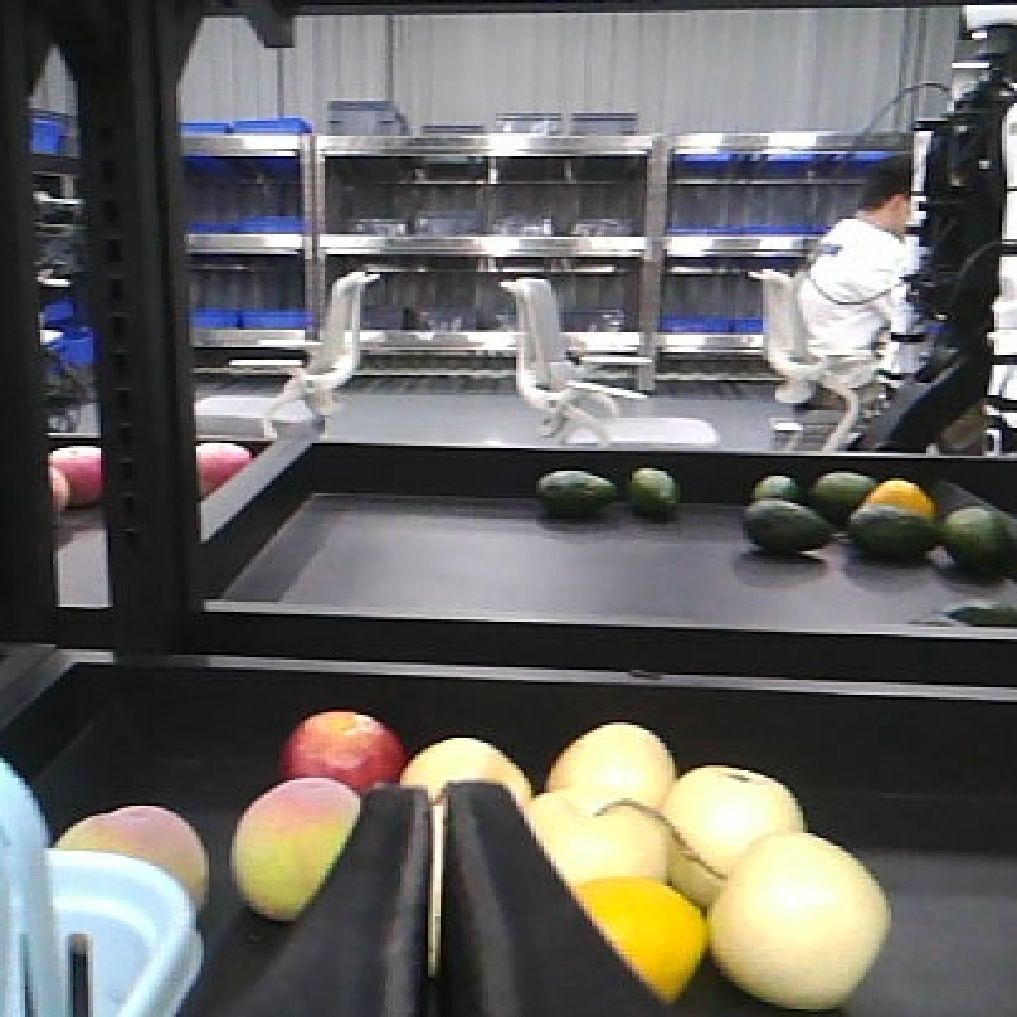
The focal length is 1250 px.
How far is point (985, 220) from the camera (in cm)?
228.8
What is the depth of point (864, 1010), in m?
0.604
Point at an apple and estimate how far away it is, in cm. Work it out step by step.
Pixel: (159, 837)
Endpoints: (88, 818), (206, 869)
Span in the image = sqrt((206 - 88)^2 + (869 - 818)^2) = 129 px
Physical span: about 6.6 cm
Distance from the camera = focal length * physical span / span in the image = 1250 * 6.6 / 129 = 64.0 cm
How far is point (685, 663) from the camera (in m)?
0.927
